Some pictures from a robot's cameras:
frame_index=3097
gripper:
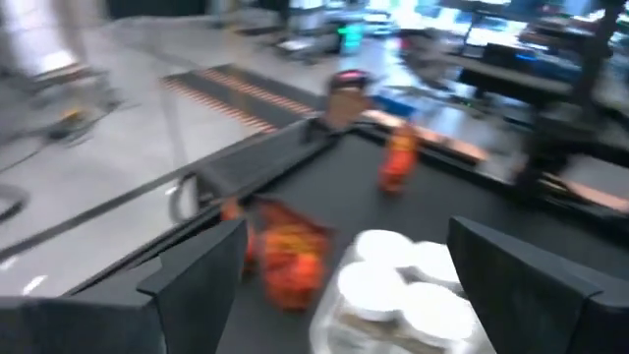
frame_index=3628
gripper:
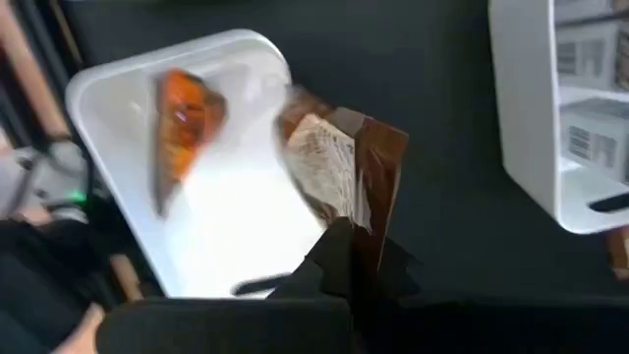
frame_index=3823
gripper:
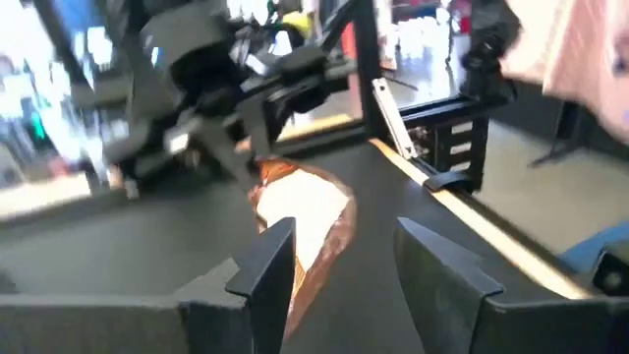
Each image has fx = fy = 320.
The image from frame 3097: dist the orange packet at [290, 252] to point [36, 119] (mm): 2591
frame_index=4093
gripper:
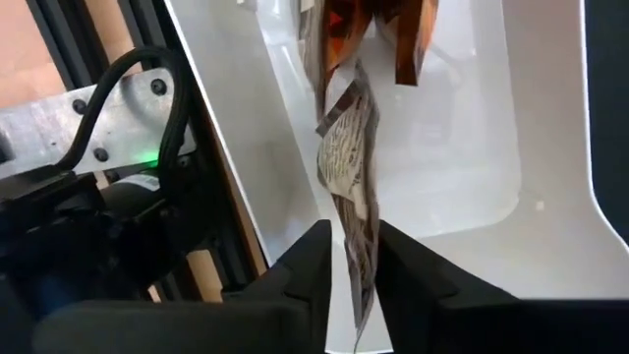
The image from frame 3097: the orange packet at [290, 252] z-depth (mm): 308
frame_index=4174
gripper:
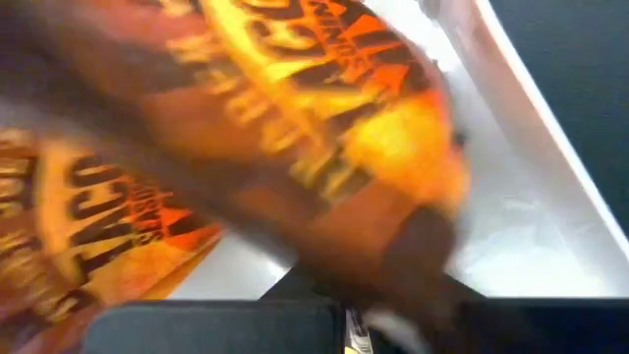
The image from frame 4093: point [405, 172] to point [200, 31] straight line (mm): 133
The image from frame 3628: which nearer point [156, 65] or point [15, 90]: point [156, 65]
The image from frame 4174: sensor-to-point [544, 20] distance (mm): 102
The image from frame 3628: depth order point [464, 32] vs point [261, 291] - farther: point [261, 291]
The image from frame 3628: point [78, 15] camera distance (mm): 246
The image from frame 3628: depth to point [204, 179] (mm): 295
